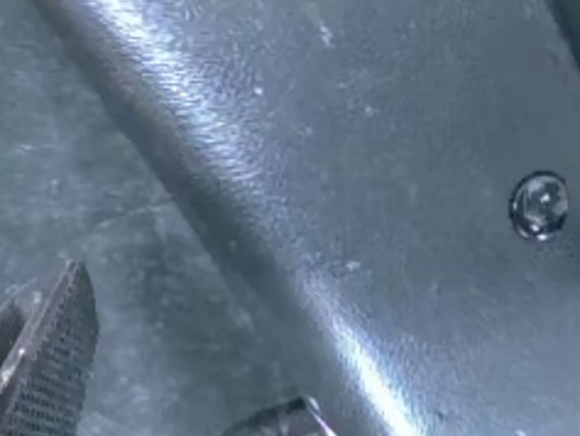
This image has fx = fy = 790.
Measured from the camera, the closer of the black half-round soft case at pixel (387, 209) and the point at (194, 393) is the black half-round soft case at pixel (387, 209).
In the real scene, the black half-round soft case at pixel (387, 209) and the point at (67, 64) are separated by 2.4 inches, point to point.
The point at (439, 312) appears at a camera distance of 4.6 inches.
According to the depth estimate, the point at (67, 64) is 5.4 inches from the camera.
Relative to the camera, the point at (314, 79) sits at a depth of 4.1 inches.
